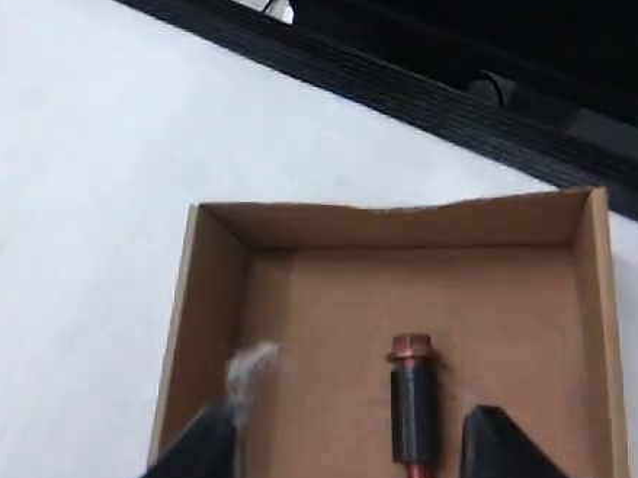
Seen from the camera, the box at (x=388, y=223) lies at a depth of 25.6 cm.
Pixel (x=225, y=207) appears at a camera distance of 25.3 cm.
The distance between the camera and pixel (x=64, y=331) comes out to 30.3 cm.
Relative to the camera, pixel (x=87, y=41) sits at a depth of 36.4 cm.
Pixel (x=178, y=103) lies at roughly 33.4 cm from the camera.
Between pixel (x=256, y=352) and pixel (x=276, y=63), the one more in the foreground is pixel (x=256, y=352).
